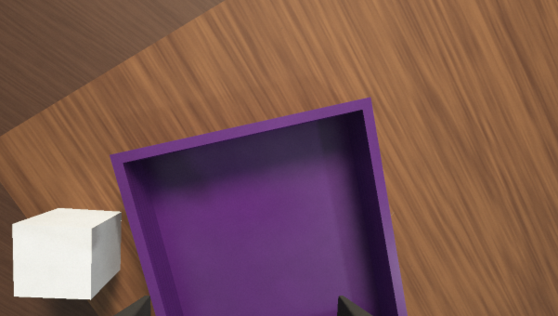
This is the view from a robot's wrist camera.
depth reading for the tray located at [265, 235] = 20.7 cm
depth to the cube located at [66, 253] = 15.6 cm
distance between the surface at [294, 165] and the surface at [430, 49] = 12.1 cm
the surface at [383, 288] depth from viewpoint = 20.3 cm
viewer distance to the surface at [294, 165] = 20.7 cm
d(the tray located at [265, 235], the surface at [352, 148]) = 8.4 cm
